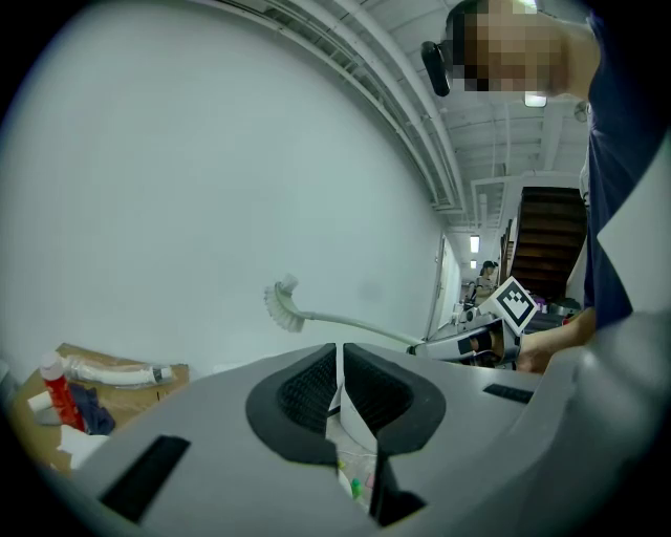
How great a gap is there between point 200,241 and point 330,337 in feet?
2.75

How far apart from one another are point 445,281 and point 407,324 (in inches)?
76.66

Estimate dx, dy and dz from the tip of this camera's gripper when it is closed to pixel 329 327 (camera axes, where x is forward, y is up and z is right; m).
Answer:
(0.811, -0.310, -0.051)

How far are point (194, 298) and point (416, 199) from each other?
2259mm

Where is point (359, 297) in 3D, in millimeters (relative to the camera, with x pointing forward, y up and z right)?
(1100, -210, 156)

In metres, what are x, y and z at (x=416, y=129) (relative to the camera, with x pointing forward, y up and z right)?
(1.081, 1.261, 0.727)

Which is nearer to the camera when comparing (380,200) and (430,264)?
(380,200)

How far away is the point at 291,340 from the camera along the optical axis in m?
0.75

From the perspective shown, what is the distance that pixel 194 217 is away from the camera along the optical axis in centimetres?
44.2

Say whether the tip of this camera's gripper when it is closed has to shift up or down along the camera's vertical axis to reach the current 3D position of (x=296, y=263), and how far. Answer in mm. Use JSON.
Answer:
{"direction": "up", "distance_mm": 72}

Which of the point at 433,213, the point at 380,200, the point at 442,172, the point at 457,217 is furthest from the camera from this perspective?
the point at 457,217

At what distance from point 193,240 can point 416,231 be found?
2.07 meters

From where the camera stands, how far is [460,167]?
161.9cm

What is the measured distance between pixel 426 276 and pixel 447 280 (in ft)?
5.13

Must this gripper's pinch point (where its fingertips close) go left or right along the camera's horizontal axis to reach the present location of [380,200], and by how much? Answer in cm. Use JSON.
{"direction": "right", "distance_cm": 34.7}

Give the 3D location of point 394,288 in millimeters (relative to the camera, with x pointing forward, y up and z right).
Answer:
(1487, -209, 564)

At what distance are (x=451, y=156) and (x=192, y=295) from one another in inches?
90.30

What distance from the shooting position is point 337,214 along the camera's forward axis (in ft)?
2.99

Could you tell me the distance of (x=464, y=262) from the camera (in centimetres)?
405.5

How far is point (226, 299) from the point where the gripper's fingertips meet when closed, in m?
0.62

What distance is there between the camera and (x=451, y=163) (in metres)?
1.33

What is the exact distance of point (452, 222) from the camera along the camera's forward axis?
305.4 centimetres

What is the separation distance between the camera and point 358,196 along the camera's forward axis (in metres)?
1.03

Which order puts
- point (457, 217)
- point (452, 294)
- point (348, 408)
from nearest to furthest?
point (348, 408)
point (457, 217)
point (452, 294)

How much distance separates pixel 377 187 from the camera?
1191 mm

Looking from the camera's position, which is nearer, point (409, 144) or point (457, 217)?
point (409, 144)

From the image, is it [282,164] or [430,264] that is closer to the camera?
[282,164]
